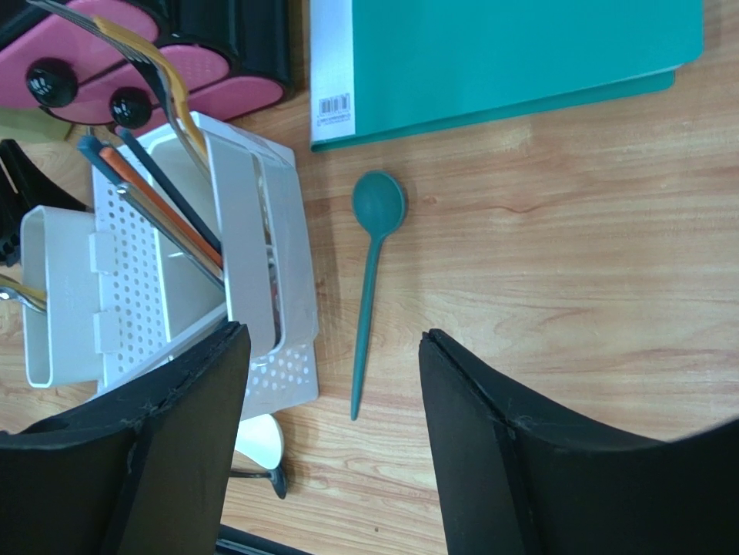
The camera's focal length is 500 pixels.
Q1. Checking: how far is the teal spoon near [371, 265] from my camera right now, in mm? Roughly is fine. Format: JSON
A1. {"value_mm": 354}

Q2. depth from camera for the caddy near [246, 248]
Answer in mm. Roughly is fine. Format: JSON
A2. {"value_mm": 265}

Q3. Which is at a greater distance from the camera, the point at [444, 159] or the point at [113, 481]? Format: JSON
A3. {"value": "point at [444, 159]"}

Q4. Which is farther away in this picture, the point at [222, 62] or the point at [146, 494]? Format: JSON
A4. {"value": "point at [222, 62]"}

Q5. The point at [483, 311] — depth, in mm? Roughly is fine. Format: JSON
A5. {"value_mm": 321}

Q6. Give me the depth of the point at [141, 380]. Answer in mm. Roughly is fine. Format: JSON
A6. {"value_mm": 96}

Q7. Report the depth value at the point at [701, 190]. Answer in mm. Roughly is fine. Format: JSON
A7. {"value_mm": 268}

